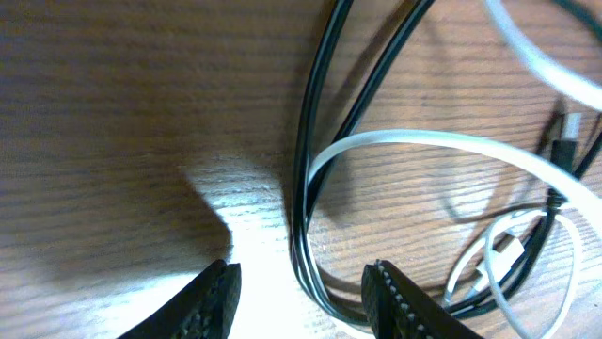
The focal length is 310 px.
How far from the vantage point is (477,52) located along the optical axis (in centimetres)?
10.9

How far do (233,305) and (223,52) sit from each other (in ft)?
0.20

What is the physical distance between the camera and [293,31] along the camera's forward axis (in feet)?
0.27

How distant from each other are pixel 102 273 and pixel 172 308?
0.123ft

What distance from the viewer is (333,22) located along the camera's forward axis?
0.272 ft

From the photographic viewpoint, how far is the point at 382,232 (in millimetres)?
123

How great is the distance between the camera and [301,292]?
117mm

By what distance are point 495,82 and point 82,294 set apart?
0.513 feet

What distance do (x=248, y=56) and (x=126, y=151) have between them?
39 mm

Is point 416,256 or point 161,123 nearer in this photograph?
point 161,123

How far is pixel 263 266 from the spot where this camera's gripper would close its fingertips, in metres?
0.02

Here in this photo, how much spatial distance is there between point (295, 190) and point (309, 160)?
11mm

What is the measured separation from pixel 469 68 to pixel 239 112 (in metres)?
0.09

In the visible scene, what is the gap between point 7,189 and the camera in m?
0.07

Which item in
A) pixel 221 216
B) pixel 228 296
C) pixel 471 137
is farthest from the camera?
pixel 471 137

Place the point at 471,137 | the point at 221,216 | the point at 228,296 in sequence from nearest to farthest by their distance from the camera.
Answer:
the point at 228,296 → the point at 221,216 → the point at 471,137

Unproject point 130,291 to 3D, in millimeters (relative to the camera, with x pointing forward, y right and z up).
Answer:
(90, -52, -36)

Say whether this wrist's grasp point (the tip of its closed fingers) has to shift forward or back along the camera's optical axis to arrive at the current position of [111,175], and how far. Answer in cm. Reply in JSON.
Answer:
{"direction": "back", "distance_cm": 1.8}

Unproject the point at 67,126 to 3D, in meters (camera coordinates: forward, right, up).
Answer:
(0.070, -0.055, 0.010)

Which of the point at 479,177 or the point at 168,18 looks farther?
the point at 479,177

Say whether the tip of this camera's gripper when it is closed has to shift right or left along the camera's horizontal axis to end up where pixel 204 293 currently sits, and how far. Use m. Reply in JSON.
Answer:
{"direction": "left", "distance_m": 0.021}

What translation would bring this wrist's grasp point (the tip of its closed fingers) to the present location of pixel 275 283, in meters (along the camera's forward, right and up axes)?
(0.015, -0.009, -0.008)

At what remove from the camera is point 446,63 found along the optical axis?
0.10 meters

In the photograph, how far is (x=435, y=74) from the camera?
0.10 meters

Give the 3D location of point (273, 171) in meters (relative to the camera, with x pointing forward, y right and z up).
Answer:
(0.095, -0.009, -0.001)

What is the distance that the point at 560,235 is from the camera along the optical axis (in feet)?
0.60

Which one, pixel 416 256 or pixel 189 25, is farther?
pixel 416 256
